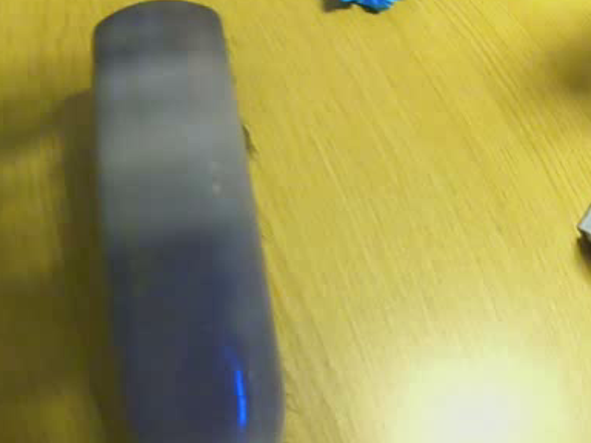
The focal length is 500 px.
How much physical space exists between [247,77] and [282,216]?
0.221 ft

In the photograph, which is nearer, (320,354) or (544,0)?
(320,354)

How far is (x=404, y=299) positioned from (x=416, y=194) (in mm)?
45

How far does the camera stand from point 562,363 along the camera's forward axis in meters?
0.164

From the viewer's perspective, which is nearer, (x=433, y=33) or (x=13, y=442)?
(x=13, y=442)

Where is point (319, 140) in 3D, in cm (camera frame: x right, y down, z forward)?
(0.9, -3.4, 18.0)

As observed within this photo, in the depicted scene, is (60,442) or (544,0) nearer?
(60,442)

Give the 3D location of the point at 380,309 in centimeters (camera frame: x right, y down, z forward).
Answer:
(2.9, 3.3, 16.1)

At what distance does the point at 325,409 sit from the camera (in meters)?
0.147

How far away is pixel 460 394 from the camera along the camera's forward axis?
155mm

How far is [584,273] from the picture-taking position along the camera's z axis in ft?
0.586

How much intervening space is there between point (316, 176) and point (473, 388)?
0.103 meters

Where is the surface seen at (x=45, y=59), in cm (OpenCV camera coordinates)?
(-10.2, -8.3, 17.8)

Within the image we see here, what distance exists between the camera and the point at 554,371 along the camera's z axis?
0.533ft

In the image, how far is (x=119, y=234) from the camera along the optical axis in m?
0.101

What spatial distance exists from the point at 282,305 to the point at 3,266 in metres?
0.099

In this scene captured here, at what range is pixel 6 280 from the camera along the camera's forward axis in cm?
14.6

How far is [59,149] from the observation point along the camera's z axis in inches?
6.50

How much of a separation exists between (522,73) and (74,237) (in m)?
0.215

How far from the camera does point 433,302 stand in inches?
6.49

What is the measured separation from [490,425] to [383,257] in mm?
80
